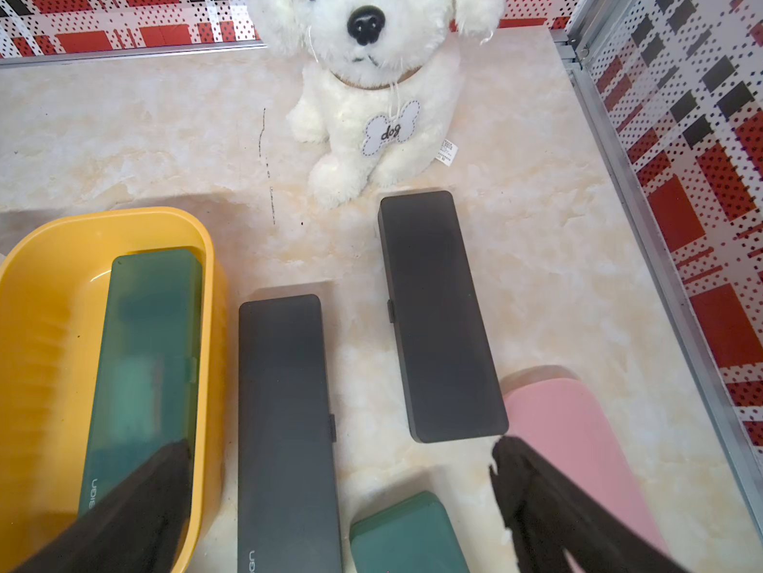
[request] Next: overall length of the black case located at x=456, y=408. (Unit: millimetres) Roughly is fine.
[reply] Roughly 194 millimetres.
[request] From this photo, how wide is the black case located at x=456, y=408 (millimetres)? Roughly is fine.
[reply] Roughly 71 millimetres.
